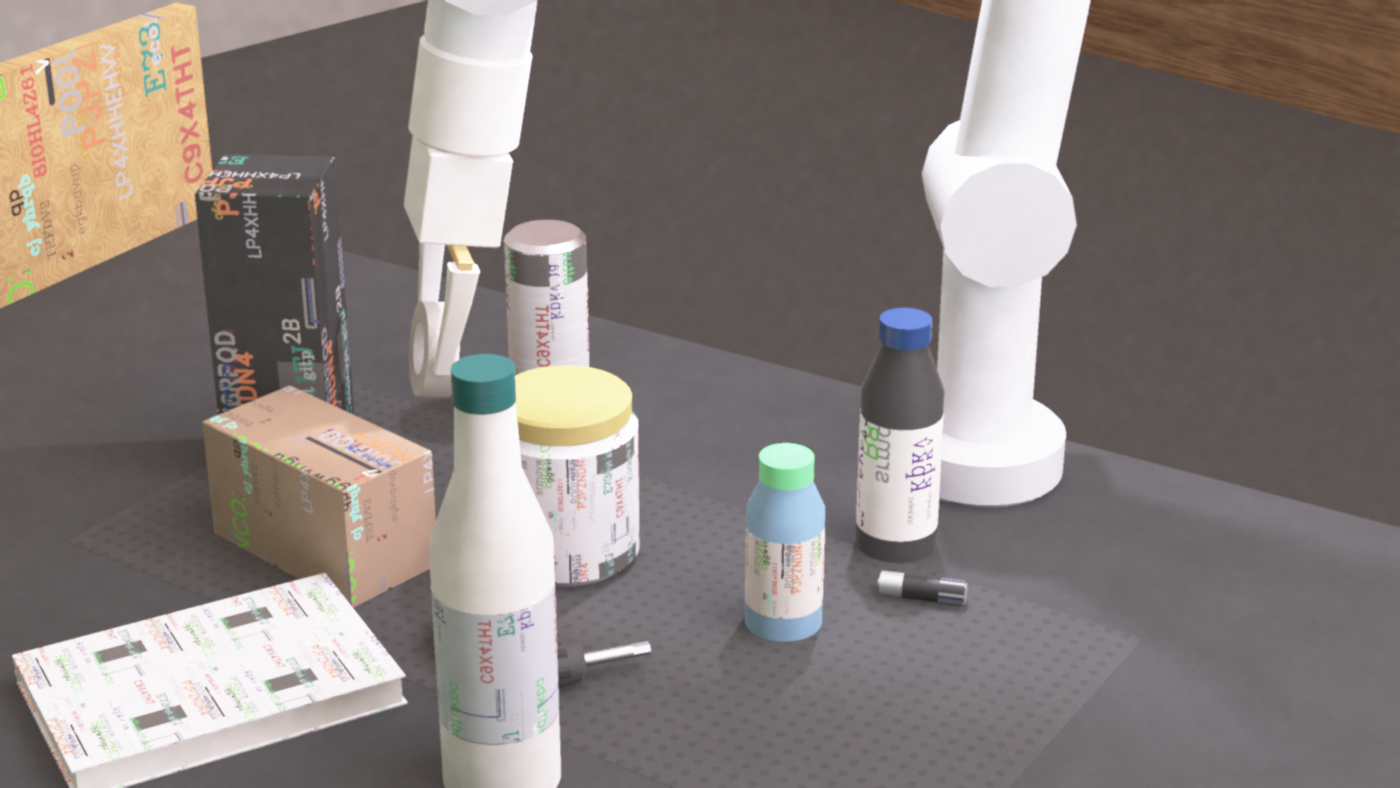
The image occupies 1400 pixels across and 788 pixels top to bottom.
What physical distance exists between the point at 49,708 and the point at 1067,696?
539 millimetres

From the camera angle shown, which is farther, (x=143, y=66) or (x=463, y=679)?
(x=143, y=66)

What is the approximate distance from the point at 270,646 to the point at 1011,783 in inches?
15.95

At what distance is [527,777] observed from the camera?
1107mm

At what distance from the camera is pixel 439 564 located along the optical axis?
1061mm

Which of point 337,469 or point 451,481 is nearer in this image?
point 451,481

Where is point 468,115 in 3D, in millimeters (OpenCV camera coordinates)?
(-133, -160, 1281)

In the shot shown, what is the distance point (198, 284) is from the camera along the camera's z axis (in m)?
1.70

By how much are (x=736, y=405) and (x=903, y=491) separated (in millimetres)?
236

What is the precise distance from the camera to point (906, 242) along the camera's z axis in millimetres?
3621

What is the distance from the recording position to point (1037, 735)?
1169 millimetres

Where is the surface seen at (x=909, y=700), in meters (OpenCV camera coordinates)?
(0.113, 0.165, 1.198)

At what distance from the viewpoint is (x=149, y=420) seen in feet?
4.91

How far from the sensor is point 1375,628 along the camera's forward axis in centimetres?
126.4

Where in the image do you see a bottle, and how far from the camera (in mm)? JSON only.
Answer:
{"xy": [900, 443], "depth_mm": 1293}

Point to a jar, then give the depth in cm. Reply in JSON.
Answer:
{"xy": [581, 467], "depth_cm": 126.4}

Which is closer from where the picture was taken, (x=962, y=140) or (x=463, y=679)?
(x=463, y=679)

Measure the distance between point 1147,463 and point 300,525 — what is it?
544 mm

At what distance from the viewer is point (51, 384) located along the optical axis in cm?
154.6
